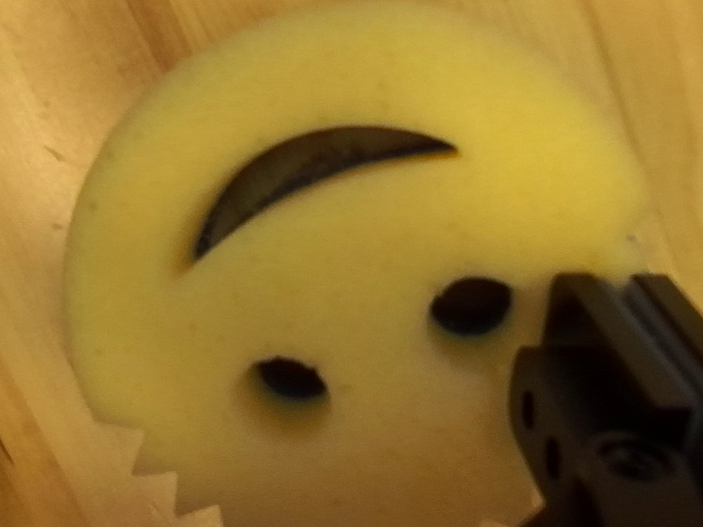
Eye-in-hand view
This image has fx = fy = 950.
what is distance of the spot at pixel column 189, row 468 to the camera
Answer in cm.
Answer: Approximately 16.5 centimeters.
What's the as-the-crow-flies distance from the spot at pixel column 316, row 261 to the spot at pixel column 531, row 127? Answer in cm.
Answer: Just about 3.8 centimeters.
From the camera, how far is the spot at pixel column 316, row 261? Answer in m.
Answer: That's 0.154 meters.
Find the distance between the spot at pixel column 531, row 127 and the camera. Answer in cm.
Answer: The camera is 14.8 centimeters from the spot at pixel column 531, row 127.
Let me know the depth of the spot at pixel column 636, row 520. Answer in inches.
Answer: It's roughly 4.1 inches from the lens.
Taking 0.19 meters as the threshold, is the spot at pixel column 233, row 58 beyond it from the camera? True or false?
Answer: false
